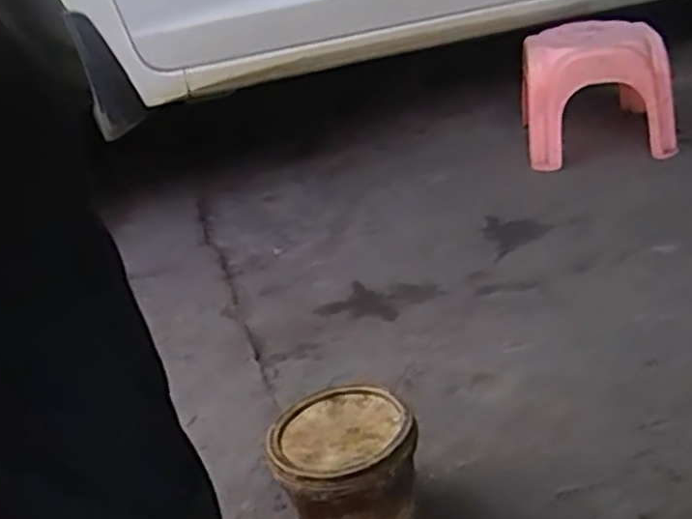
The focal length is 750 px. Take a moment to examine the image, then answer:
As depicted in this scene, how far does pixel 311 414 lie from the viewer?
67.1cm

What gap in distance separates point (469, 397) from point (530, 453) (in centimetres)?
11.7

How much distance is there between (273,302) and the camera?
1160 mm

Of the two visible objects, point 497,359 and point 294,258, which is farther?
point 294,258

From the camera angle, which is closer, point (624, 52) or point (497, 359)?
point (497, 359)

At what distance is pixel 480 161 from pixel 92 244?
1282 mm

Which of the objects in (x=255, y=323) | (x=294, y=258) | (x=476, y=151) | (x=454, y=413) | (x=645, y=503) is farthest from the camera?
(x=476, y=151)

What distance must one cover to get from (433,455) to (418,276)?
41.2 cm

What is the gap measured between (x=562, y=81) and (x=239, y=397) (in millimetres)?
812

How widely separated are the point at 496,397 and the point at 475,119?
37.62 inches

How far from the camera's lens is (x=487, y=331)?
94.5 cm

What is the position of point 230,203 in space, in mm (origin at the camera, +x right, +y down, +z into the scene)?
(-228, -112, 1532)

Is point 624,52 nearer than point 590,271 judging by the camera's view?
No

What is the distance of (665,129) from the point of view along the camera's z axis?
1.380 metres

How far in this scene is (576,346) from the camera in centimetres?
84.3

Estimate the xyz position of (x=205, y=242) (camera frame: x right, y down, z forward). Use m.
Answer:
(-0.250, -0.031, 1.388)

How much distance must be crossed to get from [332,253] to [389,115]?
2.037ft

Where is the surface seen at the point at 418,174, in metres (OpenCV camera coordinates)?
(0.157, -0.183, 1.606)

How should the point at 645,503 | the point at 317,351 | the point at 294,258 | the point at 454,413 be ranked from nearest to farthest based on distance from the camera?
the point at 645,503 → the point at 454,413 → the point at 317,351 → the point at 294,258

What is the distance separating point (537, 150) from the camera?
4.648 ft

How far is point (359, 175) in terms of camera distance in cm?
163.4

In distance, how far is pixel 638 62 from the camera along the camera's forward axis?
1.310 meters

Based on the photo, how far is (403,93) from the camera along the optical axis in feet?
5.790
